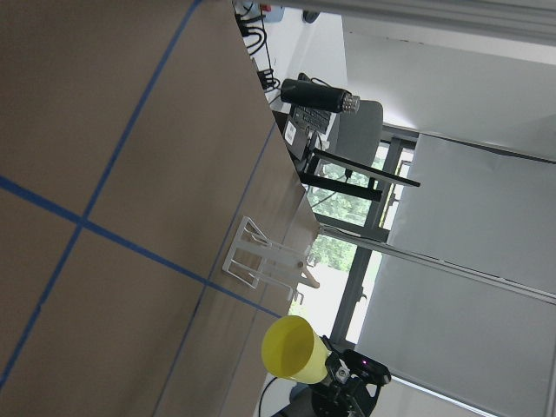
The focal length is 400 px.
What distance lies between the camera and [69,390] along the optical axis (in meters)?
0.55

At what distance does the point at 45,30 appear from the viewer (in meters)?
0.38

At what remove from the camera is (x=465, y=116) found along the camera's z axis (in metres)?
2.73

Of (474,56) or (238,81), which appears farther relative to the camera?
(474,56)

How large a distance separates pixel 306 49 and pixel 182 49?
79.5 centimetres

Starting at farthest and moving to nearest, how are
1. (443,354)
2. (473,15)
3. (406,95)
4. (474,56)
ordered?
(406,95) > (443,354) > (474,56) > (473,15)

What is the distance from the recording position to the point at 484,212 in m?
2.83

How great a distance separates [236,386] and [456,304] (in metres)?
1.91

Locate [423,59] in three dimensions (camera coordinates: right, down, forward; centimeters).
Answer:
(85.2, -89.0, 237.4)

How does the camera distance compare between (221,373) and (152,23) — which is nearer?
(152,23)

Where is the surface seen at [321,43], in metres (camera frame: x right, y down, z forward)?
(0.150, -0.578, 1.399)

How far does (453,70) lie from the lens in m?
2.37

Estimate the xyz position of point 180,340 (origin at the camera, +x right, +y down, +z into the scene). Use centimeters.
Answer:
(-19.7, 26.1, 81.0)

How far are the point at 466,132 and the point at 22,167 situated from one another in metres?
3.01

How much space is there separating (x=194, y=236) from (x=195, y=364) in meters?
0.34

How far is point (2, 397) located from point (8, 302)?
0.12 m

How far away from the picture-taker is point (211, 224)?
0.80 metres

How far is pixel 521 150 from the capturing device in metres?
2.85

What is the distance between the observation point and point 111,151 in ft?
1.64

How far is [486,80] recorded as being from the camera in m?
2.34

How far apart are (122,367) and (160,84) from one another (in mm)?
445

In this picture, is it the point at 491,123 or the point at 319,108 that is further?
the point at 491,123

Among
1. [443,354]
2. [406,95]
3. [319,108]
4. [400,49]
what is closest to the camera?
[319,108]
